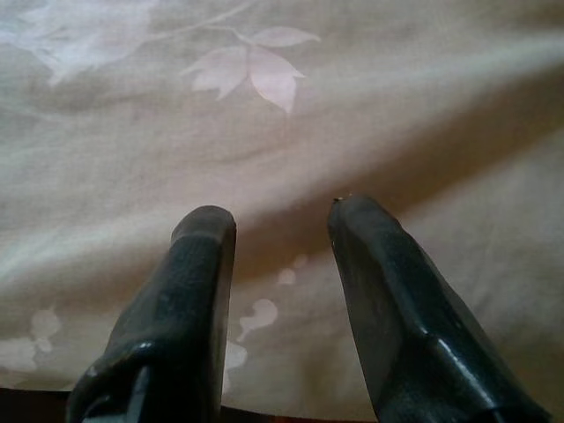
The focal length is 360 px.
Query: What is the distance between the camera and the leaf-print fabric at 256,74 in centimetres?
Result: 15.3 cm
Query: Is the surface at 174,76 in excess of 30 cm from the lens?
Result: No
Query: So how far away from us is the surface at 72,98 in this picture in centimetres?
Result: 14.9 cm
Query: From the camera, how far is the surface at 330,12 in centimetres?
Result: 15.3 cm
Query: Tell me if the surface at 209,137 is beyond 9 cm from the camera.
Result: Yes
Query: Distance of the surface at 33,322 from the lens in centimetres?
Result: 13.8 cm
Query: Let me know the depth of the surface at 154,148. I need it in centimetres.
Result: 14.6 cm
